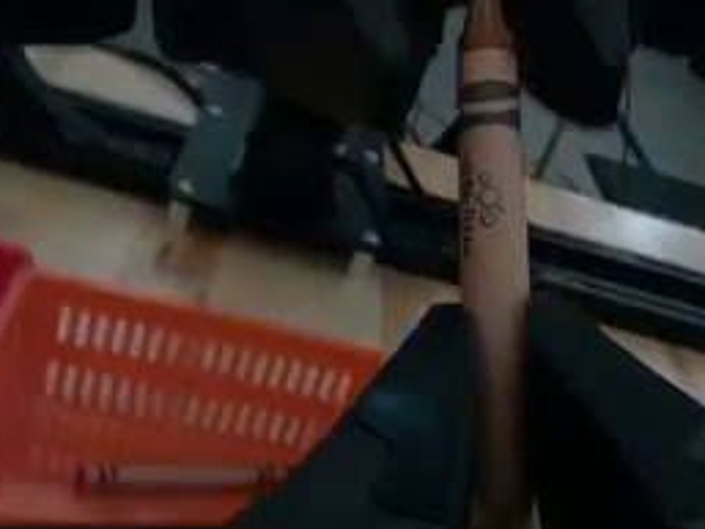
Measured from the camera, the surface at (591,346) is nine centimetres away.
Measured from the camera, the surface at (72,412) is thirty-six centimetres away.
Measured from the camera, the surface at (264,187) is fifty-one centimetres away.
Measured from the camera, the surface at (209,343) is thirty-six centimetres away.
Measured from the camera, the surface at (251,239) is fifty-one centimetres away.
